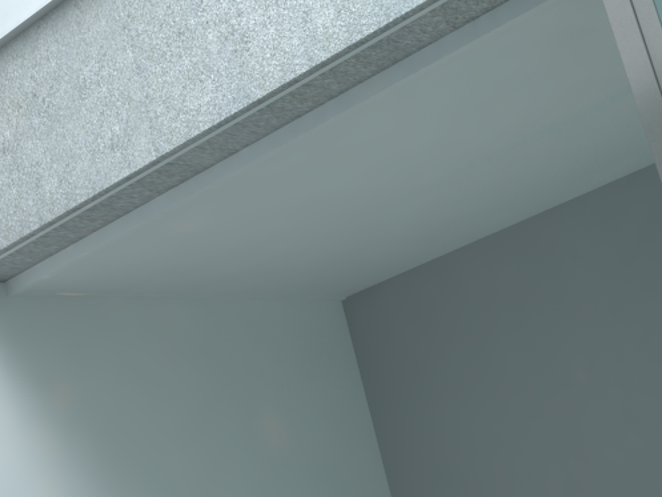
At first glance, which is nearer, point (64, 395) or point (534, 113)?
point (534, 113)

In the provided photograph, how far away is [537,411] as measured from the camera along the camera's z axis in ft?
15.8

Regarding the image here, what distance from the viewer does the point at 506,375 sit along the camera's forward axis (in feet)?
16.2

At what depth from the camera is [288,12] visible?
3.08 metres

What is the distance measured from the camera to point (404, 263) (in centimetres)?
513

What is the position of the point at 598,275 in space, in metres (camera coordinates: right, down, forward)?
(1.08, 0.11, 4.67)

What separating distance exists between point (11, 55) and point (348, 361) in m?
2.21

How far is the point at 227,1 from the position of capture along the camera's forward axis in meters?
3.23

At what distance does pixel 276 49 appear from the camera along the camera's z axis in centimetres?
310

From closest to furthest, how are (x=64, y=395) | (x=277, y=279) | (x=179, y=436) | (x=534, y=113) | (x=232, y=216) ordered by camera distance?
1. (x=534, y=113)
2. (x=232, y=216)
3. (x=64, y=395)
4. (x=179, y=436)
5. (x=277, y=279)

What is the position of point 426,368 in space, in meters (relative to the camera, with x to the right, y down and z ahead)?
(0.42, 0.53, 5.19)

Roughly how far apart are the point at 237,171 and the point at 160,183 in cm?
25

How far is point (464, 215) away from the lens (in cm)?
460

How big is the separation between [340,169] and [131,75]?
70 cm

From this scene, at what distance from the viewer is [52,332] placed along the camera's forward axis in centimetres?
423

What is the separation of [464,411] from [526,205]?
38.1 inches

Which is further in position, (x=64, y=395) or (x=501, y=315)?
(x=501, y=315)

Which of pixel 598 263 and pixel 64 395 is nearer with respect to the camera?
pixel 64 395

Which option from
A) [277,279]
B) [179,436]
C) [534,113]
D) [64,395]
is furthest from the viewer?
[277,279]

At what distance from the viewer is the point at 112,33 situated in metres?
3.52

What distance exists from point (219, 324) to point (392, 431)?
3.25ft

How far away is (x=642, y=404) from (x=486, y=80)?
1836mm

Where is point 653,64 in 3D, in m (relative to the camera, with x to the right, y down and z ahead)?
(0.68, -0.39, 2.44)
